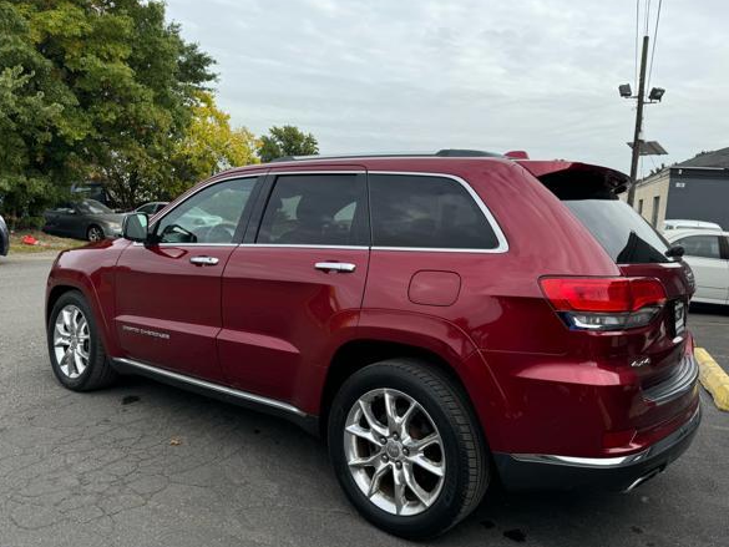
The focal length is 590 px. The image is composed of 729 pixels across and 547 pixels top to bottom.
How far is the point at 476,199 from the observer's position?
8.76 feet

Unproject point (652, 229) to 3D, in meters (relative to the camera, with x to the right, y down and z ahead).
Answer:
(1.61, -0.24, 3.25)

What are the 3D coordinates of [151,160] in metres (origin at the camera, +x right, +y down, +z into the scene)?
(-8.34, -4.45, 22.97)

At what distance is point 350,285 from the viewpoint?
2855 millimetres

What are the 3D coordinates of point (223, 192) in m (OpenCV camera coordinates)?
(-0.92, -0.53, 3.82)

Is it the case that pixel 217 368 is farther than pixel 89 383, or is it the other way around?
pixel 89 383

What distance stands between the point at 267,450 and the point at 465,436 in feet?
5.25

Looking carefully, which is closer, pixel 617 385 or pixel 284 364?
pixel 617 385

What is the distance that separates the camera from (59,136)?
18277 millimetres

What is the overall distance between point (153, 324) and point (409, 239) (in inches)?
77.9

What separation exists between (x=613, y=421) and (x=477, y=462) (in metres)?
0.58

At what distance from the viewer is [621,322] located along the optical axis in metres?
2.33

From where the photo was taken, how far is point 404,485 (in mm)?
2751

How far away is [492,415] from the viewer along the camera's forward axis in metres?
2.45

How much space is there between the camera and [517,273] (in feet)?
7.98

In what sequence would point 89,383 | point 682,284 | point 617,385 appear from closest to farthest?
point 617,385 → point 682,284 → point 89,383

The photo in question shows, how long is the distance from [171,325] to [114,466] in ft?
2.88

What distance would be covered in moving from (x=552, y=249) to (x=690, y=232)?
9105 millimetres

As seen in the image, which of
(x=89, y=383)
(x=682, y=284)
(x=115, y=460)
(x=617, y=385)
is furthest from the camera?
(x=89, y=383)

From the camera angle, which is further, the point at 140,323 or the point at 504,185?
the point at 140,323

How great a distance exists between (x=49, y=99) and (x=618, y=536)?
19025 mm

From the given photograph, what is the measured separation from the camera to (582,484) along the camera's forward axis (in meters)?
2.38

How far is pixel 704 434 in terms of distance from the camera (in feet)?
13.9
